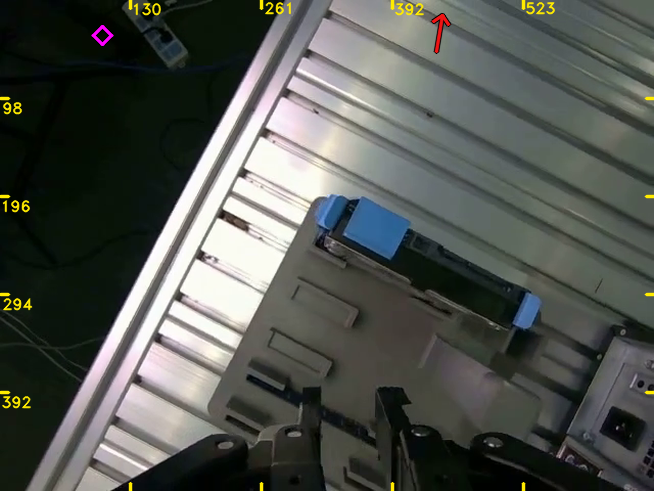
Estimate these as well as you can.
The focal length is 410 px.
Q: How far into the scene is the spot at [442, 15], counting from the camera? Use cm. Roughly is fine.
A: 36
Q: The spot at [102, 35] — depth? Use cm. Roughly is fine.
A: 118
